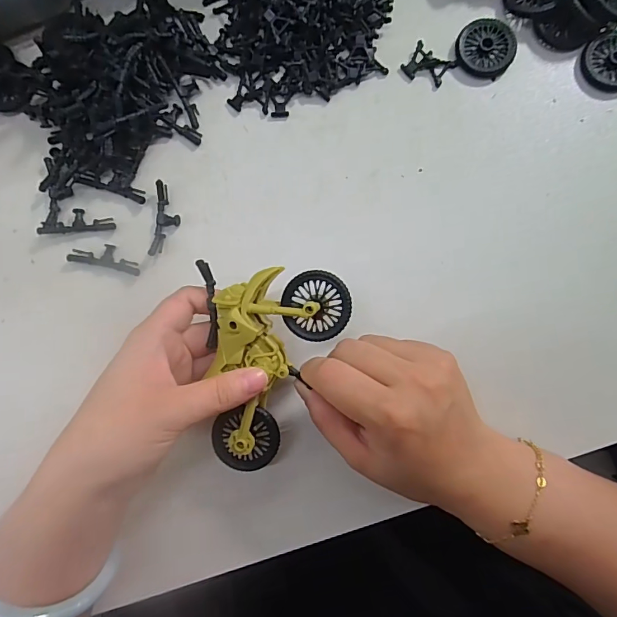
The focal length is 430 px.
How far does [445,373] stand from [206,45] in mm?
256

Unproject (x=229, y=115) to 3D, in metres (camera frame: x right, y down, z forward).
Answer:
(-0.053, -0.130, 0.288)

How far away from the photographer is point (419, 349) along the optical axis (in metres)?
0.217

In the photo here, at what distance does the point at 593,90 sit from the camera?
0.261m

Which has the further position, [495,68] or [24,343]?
[24,343]

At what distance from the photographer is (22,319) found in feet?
0.976

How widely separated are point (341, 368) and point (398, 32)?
22.7 centimetres

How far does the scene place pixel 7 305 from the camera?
0.297 meters

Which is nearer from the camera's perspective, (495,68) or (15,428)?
(495,68)

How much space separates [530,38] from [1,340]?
0.400 metres

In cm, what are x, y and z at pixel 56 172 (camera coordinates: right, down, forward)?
(-16.6, -9.1, 28.9)

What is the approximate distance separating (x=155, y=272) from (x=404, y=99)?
0.200 metres

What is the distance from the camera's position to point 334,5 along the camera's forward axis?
0.880 feet

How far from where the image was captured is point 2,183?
30.1 centimetres

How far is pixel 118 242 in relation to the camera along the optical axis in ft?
0.951

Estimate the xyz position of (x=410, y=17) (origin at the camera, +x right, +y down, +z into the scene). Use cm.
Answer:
(6.8, -19.3, 27.6)

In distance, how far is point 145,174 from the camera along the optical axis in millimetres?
289

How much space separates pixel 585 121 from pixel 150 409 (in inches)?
12.01

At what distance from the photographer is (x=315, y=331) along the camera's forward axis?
9.31 inches

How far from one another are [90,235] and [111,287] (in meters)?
0.038

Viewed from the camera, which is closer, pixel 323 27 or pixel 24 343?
pixel 323 27
